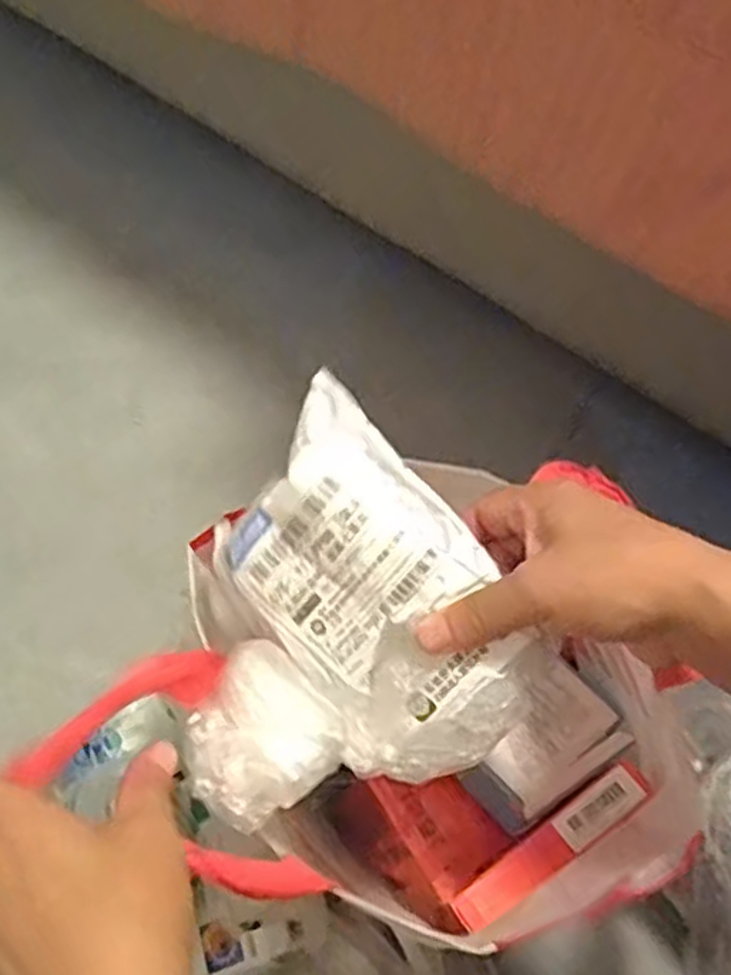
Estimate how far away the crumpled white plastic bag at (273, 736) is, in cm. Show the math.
Edge pixels: (196, 797), (312, 685)
Real size ≈ 6.7 cm
Apparent size = √((312 - 196)² + (797 - 685)²) = 161 px
Focal length ≈ 890 px
Distance from the camera = focal length · real size / apparent size = 890 · 6.7 / 161 = 37.0 cm
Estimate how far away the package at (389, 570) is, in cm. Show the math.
Edge pixels: (303, 401), (508, 733)
Real size ≈ 17.4 cm
Apparent size = √((508 - 303)² + (733 - 401)²) = 390 px
Distance from the camera = focal length · real size / apparent size = 890 · 17.4 / 390 = 39.7 cm
